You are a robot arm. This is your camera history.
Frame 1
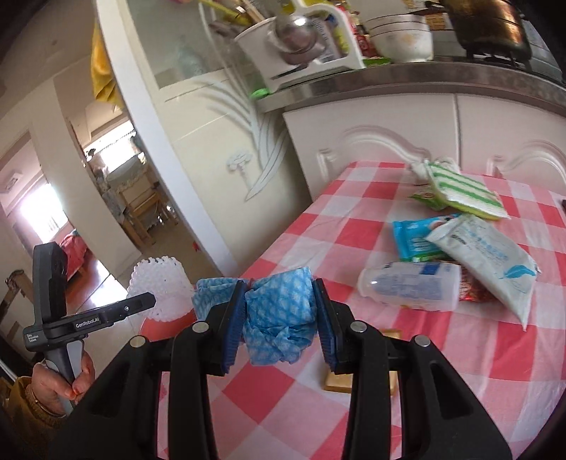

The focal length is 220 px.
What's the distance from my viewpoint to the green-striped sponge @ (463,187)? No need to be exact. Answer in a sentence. The distance between the camera and the green-striped sponge @ (463,187) comes out to 195 mm.
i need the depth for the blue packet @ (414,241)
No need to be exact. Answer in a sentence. The depth of the blue packet @ (414,241) is 210 mm.
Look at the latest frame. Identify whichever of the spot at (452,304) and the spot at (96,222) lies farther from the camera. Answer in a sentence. Comparing how far the spot at (452,304) and the spot at (96,222) are from the camera, the farther is the spot at (96,222).
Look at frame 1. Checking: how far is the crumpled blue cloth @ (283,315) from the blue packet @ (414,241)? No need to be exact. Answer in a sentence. As the crow flies, the crumpled blue cloth @ (283,315) to the blue packet @ (414,241) is 186 mm.
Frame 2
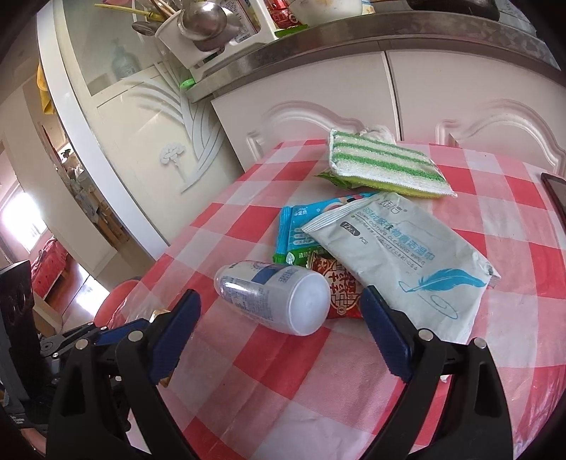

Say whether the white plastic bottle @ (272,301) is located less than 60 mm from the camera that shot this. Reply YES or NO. NO
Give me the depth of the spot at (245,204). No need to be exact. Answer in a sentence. The estimated depth of the spot at (245,204) from the camera is 300 mm.
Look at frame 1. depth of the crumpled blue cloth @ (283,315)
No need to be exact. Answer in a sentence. The distance between the lens and the crumpled blue cloth @ (283,315) is 102 mm.
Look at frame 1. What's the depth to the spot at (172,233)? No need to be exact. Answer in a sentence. Along the camera's viewing axis, the spot at (172,233) is 2090 mm out.
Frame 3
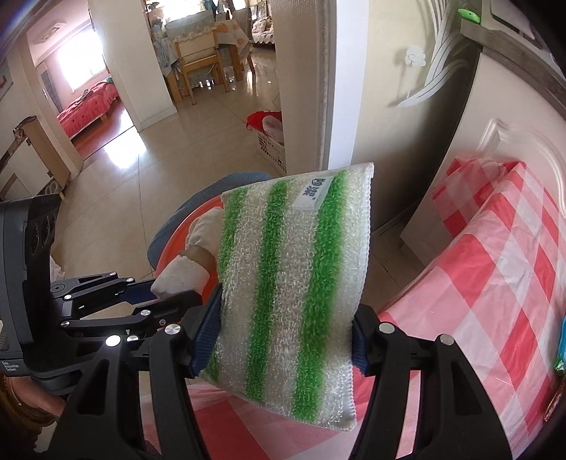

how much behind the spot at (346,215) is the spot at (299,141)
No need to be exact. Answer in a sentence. Depth-wise, the spot at (299,141) exceeds the spot at (346,215) by 318 mm.
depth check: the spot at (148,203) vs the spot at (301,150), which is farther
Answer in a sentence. Between the spot at (148,203) and the spot at (301,150), the greater distance from the camera belongs to the spot at (148,203).
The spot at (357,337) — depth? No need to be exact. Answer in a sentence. The range from the camera to the spot at (357,337) is 74 mm.
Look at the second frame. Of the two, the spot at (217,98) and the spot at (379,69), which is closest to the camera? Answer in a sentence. Weighing the spot at (217,98) against the spot at (379,69) for camera distance, the nearer is the spot at (379,69).
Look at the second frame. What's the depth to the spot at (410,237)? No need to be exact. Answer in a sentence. The photo places the spot at (410,237) at a depth of 135 mm.
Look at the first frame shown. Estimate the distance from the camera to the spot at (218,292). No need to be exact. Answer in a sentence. Seen from the camera, the spot at (218,292) lies at a depth of 138 mm.
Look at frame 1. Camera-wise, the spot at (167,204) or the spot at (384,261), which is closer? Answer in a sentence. In the depth comparison of the spot at (167,204) and the spot at (384,261), the closer one is the spot at (384,261).
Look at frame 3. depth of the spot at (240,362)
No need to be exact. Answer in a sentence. The photo places the spot at (240,362) at a depth of 91 mm.
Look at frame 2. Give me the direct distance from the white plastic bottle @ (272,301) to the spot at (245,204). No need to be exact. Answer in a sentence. Going straight from the white plastic bottle @ (272,301) to the spot at (245,204) covers 208 mm.
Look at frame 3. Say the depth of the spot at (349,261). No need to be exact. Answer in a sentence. The distance between the camera and the spot at (349,261) comes out to 88 mm.
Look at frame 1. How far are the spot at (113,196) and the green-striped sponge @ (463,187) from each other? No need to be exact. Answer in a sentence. Between the spot at (113,196) and the green-striped sponge @ (463,187), the distance is 2548 mm.
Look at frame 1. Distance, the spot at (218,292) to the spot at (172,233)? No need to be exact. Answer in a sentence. The actual distance between the spot at (218,292) and the spot at (172,233) is close to 2238 mm.
